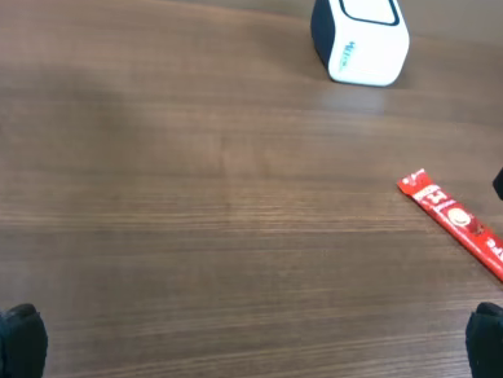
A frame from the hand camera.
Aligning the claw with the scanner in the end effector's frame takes 4.2 inches to the right and 0.2 inches up.
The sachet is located 10.7 inches from the end effector's fingertips.
